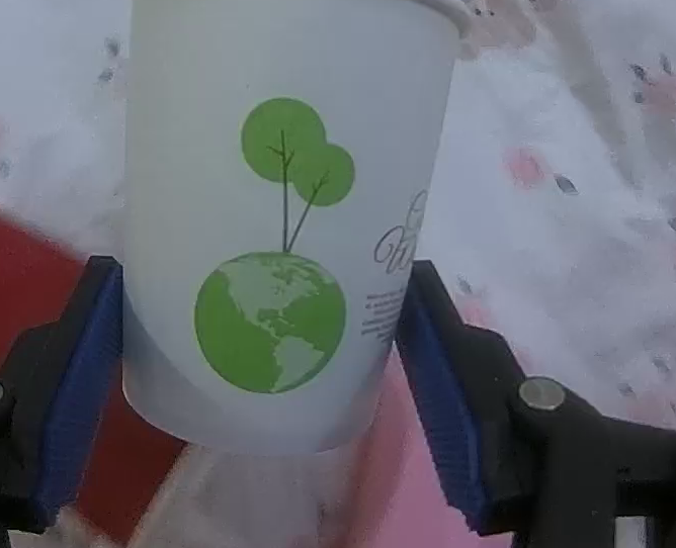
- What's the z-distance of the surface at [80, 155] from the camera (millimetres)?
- 232 mm.
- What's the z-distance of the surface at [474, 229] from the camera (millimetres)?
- 255 mm.
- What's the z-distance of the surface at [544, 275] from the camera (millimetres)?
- 257 mm.
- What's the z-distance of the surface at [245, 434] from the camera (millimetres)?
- 104 mm.
